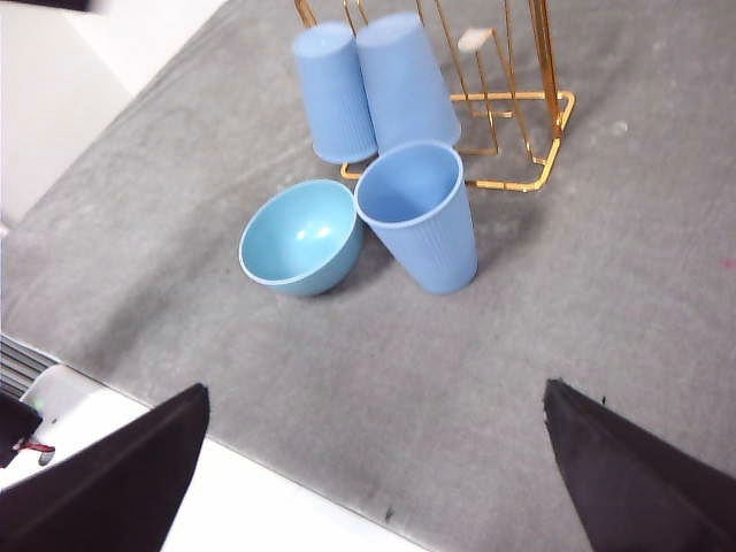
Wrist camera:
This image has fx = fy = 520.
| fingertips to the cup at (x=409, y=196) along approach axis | 31.2 centimetres. |
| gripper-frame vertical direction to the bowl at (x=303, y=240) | Down. |
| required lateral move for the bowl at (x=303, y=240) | Left. |
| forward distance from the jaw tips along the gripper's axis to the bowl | 39.0 centimetres. |
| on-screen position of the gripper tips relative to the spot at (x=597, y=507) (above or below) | Above. |
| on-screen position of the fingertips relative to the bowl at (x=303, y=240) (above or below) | Below. |
